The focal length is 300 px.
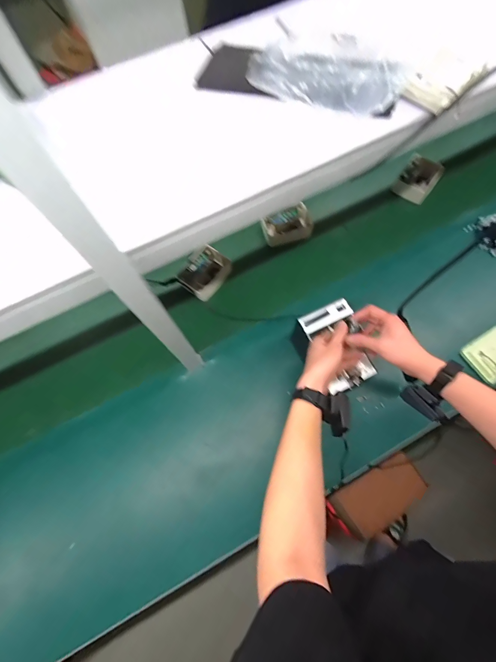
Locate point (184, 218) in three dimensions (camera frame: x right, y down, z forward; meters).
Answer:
(-0.140, -0.249, 0.670)

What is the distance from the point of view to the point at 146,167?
24.11 inches

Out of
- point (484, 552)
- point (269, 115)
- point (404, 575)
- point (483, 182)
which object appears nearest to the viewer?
point (404, 575)

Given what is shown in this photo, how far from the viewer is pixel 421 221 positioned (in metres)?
0.984

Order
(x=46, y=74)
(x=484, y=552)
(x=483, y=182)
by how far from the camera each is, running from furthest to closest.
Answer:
(x=46, y=74) → (x=483, y=182) → (x=484, y=552)

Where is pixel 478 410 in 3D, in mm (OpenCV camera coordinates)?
(344, 118, 454)

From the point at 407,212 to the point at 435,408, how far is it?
2.431 ft

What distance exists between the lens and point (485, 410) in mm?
448

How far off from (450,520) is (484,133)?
1.398 meters

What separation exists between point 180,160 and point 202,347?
43.4 centimetres

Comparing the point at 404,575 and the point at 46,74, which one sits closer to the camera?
the point at 404,575

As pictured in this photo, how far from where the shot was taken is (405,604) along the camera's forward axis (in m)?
0.297

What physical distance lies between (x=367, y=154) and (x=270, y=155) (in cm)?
18.5

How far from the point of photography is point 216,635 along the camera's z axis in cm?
46.0

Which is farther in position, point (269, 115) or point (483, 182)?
point (483, 182)

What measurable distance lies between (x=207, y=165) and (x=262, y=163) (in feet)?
0.368

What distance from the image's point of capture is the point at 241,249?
0.939 m

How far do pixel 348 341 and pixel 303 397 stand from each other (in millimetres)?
171

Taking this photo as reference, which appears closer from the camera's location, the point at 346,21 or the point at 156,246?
the point at 156,246

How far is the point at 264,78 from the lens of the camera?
46.4 cm

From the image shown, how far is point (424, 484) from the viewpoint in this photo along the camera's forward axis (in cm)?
88.1

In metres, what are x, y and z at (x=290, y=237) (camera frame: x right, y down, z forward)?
(0.134, -0.293, 0.958)

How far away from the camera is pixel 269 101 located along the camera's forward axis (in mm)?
493
